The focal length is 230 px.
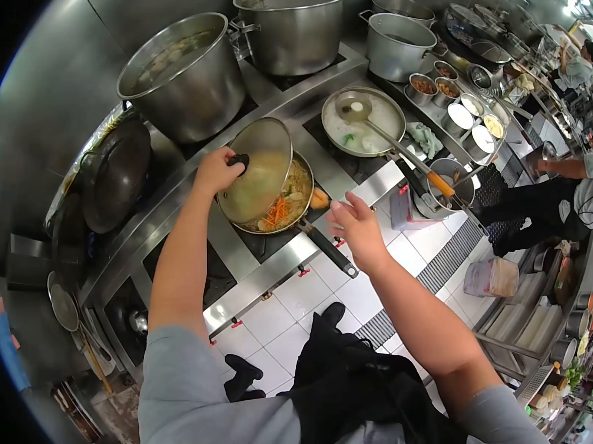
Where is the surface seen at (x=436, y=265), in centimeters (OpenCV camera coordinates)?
(97.5, 31.1, 136.7)

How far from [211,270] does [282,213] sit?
32.0 cm

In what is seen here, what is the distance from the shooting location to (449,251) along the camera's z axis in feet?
4.462

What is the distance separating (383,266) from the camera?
33.6 centimetres

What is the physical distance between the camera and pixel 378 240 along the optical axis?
0.363 m

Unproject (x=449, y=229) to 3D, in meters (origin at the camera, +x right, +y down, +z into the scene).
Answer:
(1.093, 0.059, 1.379)

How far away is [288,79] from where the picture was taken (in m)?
0.720

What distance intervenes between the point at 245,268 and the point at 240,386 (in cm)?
88.4

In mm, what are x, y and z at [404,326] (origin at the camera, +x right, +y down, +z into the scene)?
(168, 170, 307)

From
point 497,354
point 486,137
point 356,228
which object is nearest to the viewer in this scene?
point 356,228

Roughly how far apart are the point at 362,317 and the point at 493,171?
65.54 inches

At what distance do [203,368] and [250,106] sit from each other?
749 millimetres

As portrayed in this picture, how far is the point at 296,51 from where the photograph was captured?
0.629 metres

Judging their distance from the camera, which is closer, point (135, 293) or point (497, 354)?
point (135, 293)

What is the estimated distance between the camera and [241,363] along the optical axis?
1.272 meters

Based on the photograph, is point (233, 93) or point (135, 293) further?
point (135, 293)

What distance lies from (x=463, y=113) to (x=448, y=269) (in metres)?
1.152

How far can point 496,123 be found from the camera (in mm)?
570

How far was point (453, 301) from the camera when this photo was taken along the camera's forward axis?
1.297 m

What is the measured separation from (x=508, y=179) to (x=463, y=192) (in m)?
1.199

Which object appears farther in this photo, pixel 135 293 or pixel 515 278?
pixel 515 278

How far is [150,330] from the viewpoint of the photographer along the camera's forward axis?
26.7cm

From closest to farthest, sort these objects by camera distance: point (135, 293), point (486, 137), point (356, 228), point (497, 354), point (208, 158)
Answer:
point (356, 228), point (208, 158), point (486, 137), point (135, 293), point (497, 354)
